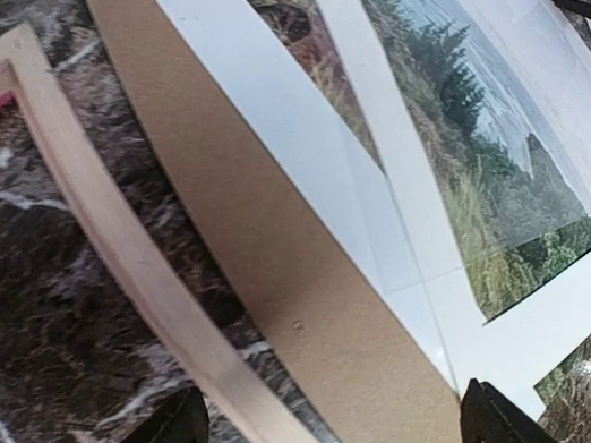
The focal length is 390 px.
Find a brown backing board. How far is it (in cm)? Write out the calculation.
Pixel: (350, 355)
Endpoints: (205, 240), (287, 178)
Size in pixels = sqrt((287 - 205)**2 + (240 - 178)**2) = 103 px
True size ~ 4.3 cm
Depth = focal length * true size / size in pixels = 390 * 4.3 / 103 = 16.3 cm
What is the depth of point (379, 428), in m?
0.155
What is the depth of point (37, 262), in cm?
12.5
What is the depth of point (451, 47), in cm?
20.7
